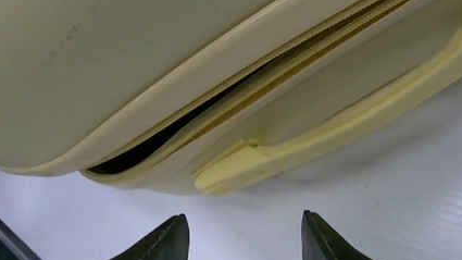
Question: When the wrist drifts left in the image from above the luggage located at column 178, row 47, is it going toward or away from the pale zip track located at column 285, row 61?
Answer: away from

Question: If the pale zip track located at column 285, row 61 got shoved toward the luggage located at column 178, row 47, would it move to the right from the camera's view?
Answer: no

